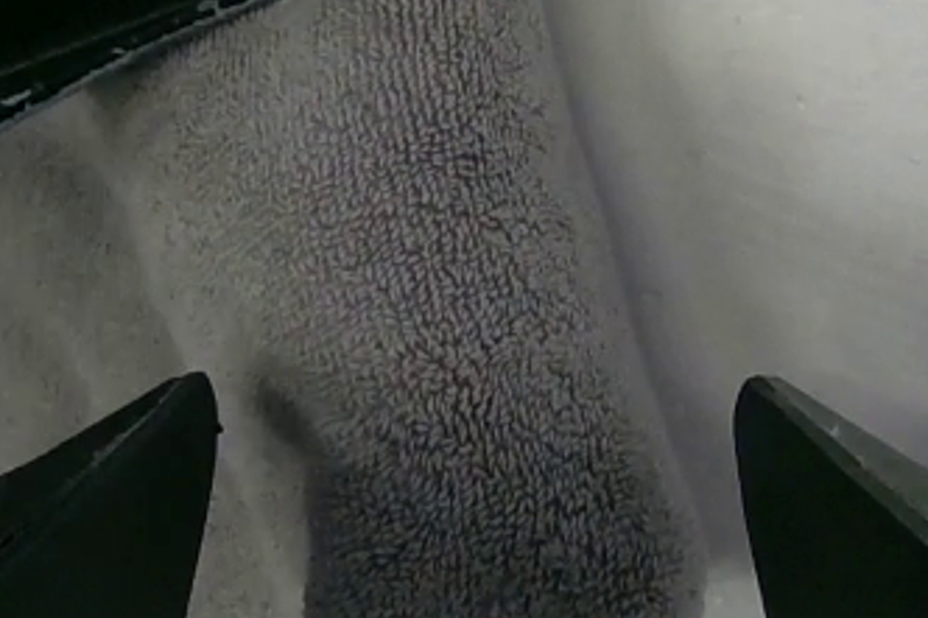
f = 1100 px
Input: Would you say the towel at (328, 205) is less than 50 mm from the gripper's fingertips?
Output: Yes.
